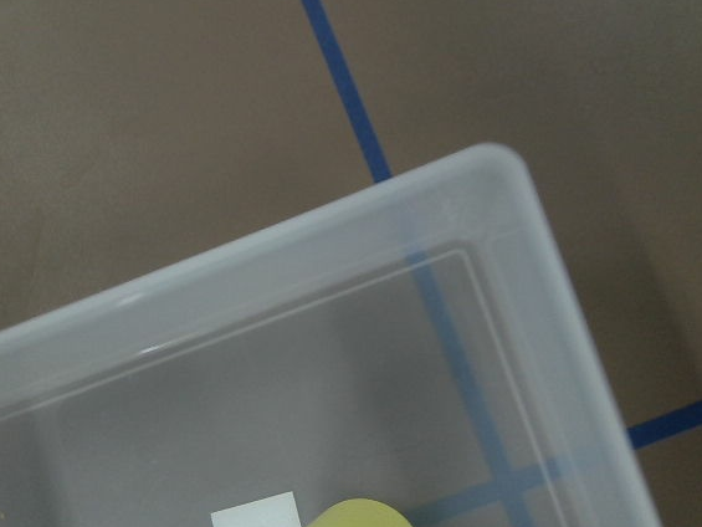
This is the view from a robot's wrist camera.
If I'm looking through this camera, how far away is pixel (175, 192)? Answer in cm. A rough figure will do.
Approximately 32cm
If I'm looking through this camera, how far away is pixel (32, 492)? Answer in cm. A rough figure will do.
Approximately 31cm
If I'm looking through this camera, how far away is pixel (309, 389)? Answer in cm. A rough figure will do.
Approximately 30cm
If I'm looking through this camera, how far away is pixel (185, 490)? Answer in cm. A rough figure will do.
Approximately 30cm
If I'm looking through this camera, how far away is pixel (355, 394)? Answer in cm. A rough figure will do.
Approximately 29cm
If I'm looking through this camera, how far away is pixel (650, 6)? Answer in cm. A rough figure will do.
Approximately 31cm
